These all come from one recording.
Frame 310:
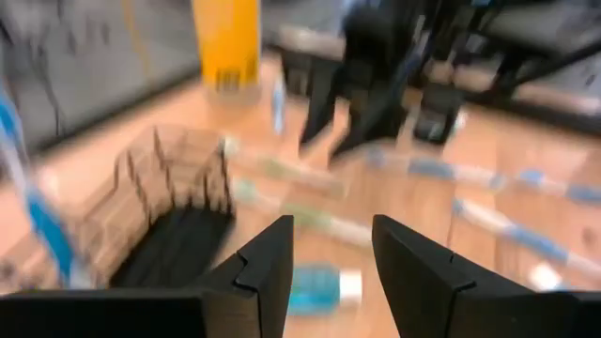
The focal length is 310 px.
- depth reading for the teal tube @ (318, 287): 25.9 cm
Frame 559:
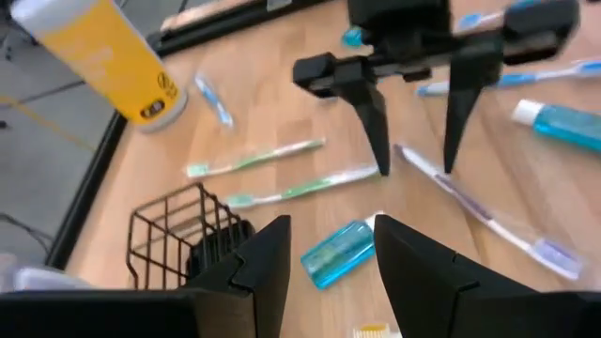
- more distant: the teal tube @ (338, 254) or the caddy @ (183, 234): The caddy
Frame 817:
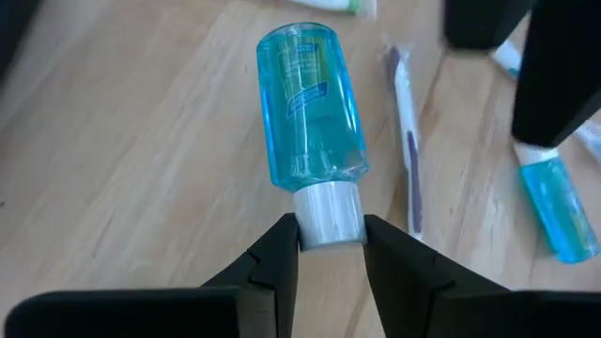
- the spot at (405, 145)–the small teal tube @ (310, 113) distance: 10.2 cm
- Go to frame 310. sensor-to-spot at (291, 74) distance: 32.3 cm
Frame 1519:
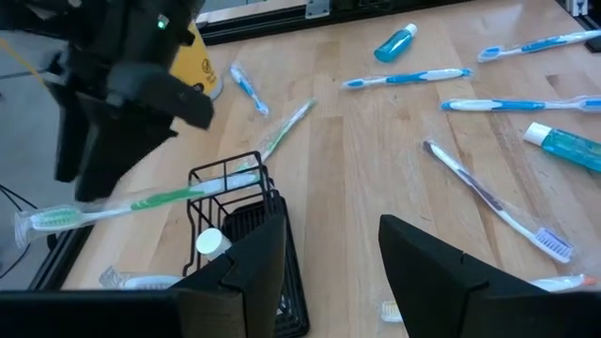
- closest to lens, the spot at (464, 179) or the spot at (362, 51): The spot at (464, 179)
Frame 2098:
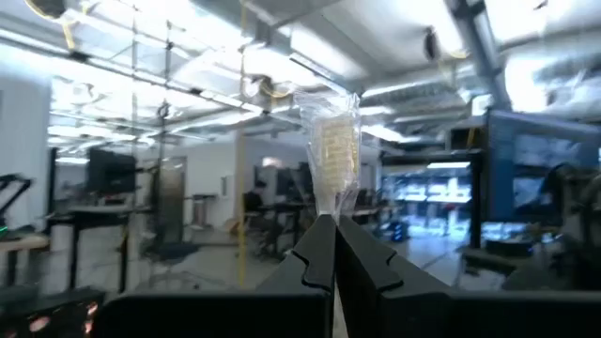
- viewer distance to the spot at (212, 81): 426.6 cm
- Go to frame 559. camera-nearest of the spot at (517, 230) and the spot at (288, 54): The spot at (517, 230)
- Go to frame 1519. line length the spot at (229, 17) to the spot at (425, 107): 54.2 cm
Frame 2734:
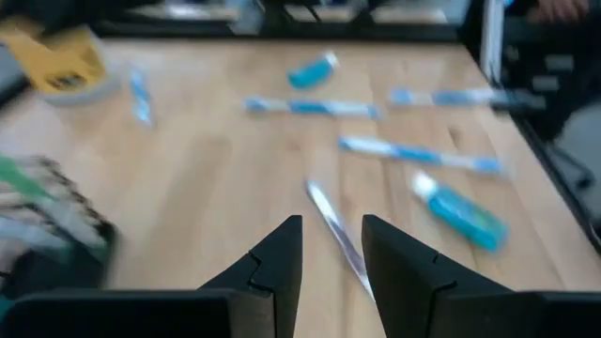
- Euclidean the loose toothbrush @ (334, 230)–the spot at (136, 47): 53.9 cm
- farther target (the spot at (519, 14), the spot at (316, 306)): The spot at (519, 14)
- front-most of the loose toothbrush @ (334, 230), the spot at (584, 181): The loose toothbrush @ (334, 230)
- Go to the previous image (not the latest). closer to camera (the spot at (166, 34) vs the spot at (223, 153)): The spot at (166, 34)
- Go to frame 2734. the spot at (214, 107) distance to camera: 43.7 cm
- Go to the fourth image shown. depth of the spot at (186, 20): 22.7 cm
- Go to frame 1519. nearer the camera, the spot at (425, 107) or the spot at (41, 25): The spot at (41, 25)
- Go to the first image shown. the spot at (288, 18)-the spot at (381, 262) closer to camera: The spot at (381, 262)
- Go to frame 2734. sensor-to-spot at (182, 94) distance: 46.2 cm
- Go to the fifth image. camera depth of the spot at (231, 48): 365.2 cm
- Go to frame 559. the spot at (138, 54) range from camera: 43.0 cm
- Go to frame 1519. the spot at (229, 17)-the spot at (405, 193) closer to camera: The spot at (405, 193)
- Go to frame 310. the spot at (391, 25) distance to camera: 24.3 cm
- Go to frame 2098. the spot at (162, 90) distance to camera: 421.8 cm
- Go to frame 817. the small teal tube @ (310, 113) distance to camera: 10.5 cm
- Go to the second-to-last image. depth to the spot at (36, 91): 328.4 cm
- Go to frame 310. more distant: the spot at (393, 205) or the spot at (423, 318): The spot at (393, 205)
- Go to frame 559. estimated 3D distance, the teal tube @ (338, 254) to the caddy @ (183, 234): 20.2 cm
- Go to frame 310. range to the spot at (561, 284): 27.7 cm
